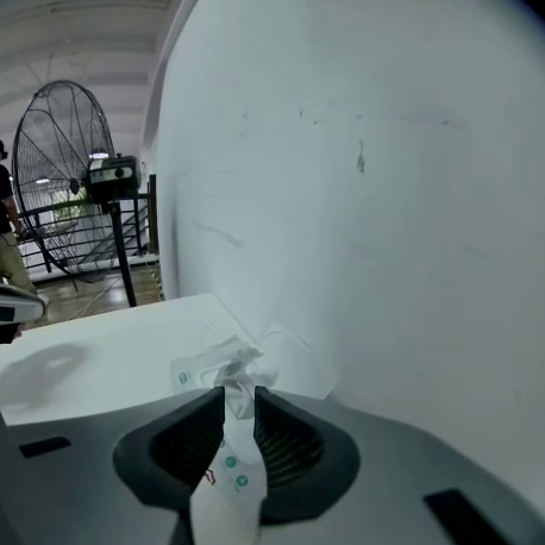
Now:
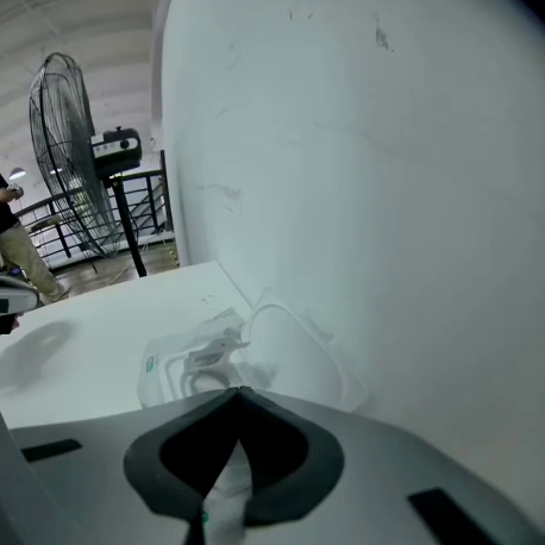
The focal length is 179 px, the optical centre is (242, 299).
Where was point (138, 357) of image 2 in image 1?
[156, 377]
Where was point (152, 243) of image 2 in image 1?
[135, 264]
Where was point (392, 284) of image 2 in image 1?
[349, 322]
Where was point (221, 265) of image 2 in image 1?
[219, 298]
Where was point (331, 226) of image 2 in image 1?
[313, 284]
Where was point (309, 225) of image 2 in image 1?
[298, 281]
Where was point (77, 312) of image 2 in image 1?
[87, 335]
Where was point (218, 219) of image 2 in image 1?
[218, 258]
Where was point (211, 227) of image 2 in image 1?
[209, 263]
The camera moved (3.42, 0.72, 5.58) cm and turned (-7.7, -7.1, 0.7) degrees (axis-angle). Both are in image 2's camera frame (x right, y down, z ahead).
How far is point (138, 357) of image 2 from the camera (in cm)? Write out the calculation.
In image 1: (156, 377)
Lens distortion: too large to triangulate
Depth ~ 18.5 cm
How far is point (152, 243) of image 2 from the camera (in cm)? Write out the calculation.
In image 1: (135, 264)
Lens distortion: too large to triangulate
Depth ~ 240.4 cm
